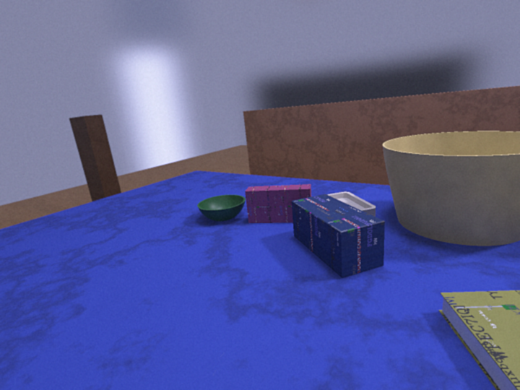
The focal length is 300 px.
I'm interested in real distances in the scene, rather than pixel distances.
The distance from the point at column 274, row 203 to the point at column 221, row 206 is 13.0cm.
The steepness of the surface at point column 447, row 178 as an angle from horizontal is 80°.
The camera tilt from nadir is 73°.
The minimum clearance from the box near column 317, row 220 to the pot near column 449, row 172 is 7.7cm.
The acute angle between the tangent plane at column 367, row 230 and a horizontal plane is 89°.
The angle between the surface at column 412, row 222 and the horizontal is 76°.
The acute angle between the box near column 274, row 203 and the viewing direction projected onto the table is 76°.
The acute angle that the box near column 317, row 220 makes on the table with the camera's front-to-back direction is 17°.
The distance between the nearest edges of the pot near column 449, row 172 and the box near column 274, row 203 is 11.3cm.
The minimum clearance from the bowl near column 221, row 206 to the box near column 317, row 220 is 11.5cm.
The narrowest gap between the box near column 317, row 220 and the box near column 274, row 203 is 3.2cm.
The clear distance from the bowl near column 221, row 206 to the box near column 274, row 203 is 1.2cm.
